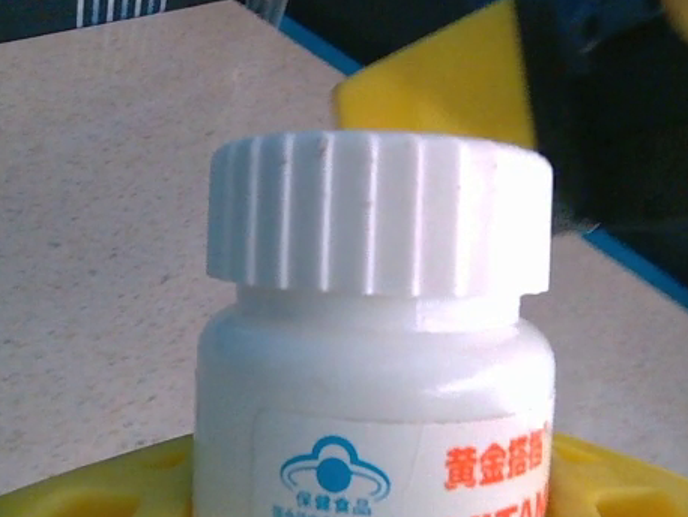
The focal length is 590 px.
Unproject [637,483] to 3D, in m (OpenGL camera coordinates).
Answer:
(0.036, -0.028, -0.072)

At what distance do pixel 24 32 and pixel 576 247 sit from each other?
58.7cm

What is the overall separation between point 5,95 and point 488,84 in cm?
46.4

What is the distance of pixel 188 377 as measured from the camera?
0.36 m

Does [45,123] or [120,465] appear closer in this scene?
[120,465]

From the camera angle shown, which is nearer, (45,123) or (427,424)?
(427,424)

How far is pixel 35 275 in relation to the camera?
14.61 inches

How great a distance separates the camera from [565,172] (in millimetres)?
153

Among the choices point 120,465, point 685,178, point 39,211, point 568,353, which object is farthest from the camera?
point 568,353

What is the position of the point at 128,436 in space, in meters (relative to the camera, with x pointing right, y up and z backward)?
(-0.119, -0.098, -0.324)

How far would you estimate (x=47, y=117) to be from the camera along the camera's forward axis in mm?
472

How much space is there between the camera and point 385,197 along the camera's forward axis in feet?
0.17

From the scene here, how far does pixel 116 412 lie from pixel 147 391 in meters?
0.02

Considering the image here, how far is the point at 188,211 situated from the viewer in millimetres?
459

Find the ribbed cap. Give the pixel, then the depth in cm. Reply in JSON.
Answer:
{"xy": [376, 211], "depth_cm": 5.3}

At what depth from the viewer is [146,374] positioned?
1.158 feet

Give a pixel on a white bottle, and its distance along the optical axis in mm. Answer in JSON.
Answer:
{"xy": [376, 399], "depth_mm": 53}

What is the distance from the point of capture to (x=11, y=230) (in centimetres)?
38.7

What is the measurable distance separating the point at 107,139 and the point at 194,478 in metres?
0.47
